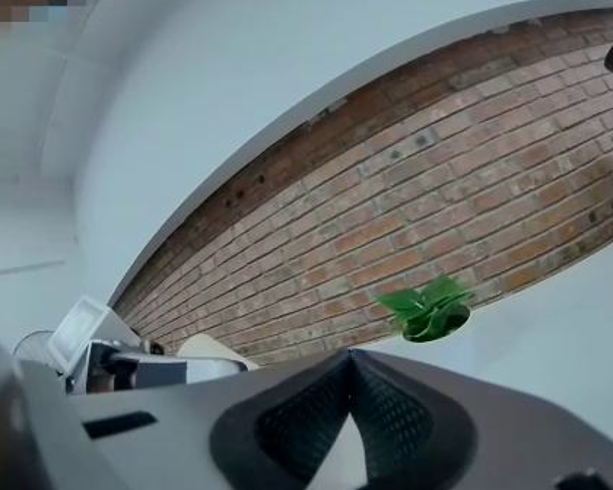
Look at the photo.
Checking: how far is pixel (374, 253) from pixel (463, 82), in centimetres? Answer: 60cm.
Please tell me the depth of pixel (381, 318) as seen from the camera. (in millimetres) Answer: 654mm.
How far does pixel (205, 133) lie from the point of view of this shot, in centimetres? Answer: 75cm.
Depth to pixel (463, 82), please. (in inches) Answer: 18in.
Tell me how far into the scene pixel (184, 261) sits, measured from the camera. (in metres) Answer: 1.13m.
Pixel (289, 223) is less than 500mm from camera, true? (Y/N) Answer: N.
